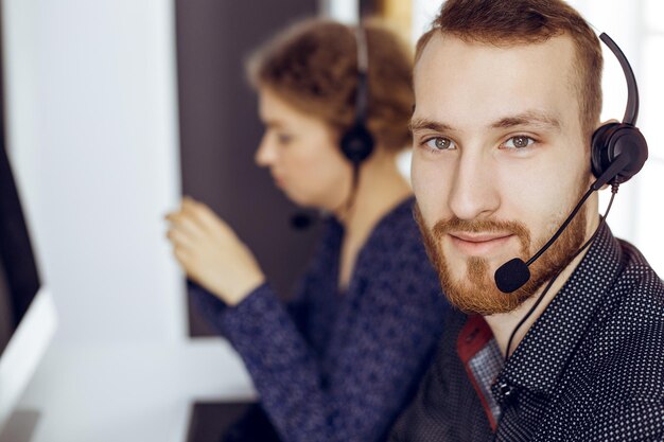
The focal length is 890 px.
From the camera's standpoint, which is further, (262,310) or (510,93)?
(262,310)

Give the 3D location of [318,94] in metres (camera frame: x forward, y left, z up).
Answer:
(1.48, 0.02, 0.21)

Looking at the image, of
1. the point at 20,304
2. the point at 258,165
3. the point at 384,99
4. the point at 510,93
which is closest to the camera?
the point at 510,93

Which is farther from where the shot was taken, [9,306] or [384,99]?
[384,99]

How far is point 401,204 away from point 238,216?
95 centimetres

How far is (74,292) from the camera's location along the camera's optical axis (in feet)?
6.88

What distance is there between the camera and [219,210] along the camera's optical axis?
7.48 feet

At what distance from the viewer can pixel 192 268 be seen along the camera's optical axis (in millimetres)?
1368

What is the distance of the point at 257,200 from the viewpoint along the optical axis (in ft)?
7.50

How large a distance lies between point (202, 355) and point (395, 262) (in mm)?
415

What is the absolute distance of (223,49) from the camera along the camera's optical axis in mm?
2219

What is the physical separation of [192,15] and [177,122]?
0.27 metres

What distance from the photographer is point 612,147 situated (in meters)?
0.77

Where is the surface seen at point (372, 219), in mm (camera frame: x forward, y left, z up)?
(1501, -69, 2)

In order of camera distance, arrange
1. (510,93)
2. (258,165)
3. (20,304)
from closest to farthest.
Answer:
(510,93), (20,304), (258,165)

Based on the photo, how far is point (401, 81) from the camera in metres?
1.52

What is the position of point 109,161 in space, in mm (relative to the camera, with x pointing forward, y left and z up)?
(2068, 515, 138)

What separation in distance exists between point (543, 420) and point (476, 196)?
21cm

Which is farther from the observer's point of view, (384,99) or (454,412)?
(384,99)

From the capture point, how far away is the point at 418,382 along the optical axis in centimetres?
126

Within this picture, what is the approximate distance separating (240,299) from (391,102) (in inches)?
17.1

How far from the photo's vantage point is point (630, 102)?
2.61ft

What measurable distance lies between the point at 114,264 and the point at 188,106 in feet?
1.43
